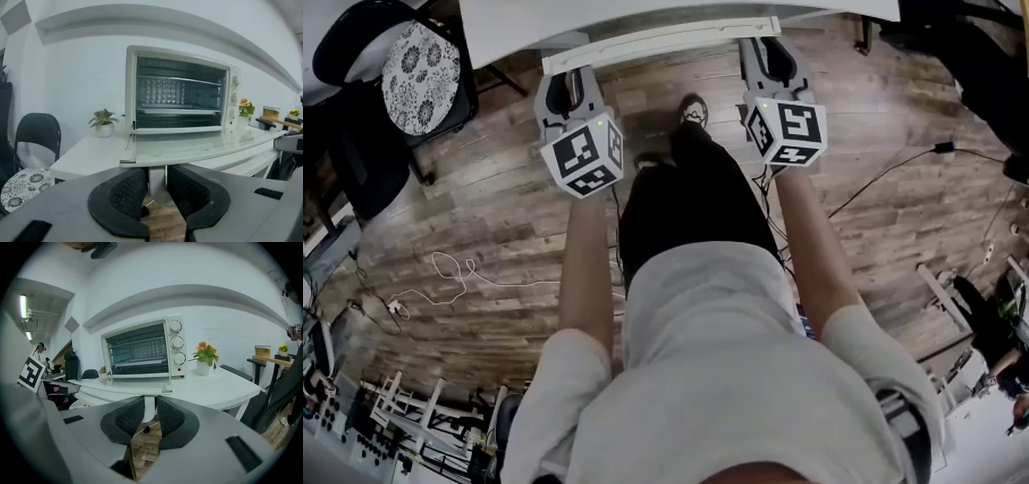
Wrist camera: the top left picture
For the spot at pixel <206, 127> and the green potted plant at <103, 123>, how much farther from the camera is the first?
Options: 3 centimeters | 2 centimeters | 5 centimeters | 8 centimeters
5 centimeters

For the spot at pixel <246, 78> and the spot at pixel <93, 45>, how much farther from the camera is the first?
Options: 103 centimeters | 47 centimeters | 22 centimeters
22 centimeters

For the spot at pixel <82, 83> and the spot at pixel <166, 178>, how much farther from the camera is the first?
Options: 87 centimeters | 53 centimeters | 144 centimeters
53 centimeters

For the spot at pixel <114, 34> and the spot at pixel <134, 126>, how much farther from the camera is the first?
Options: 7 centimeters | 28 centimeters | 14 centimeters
28 centimeters

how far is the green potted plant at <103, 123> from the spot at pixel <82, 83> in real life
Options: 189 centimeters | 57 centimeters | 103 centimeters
57 centimeters

